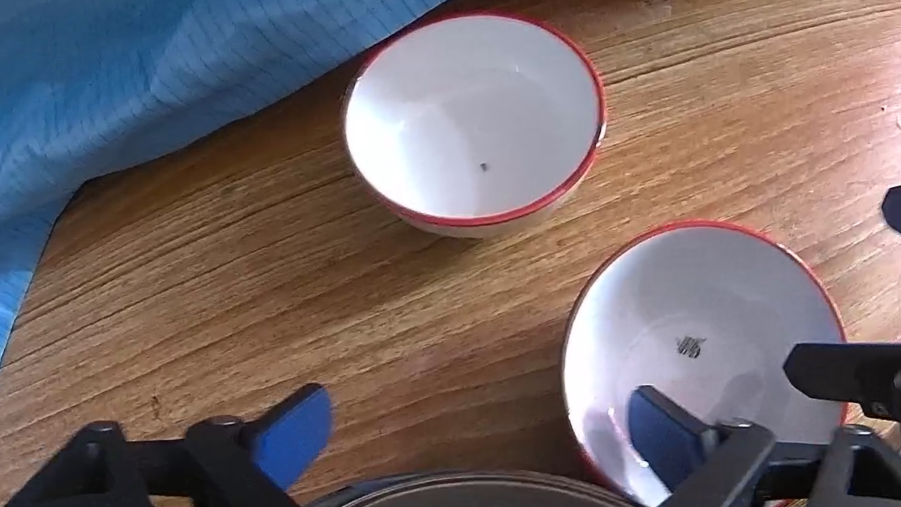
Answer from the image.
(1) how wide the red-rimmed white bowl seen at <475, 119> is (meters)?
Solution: It measures about 0.085 m.
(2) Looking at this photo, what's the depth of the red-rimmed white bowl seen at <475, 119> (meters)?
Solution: Roughly 0.204 m from the viewpoint.
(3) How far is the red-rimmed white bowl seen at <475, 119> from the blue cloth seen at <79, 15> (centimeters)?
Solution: 17.0 cm
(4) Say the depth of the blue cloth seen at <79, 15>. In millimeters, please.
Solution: Roughly 165 mm.
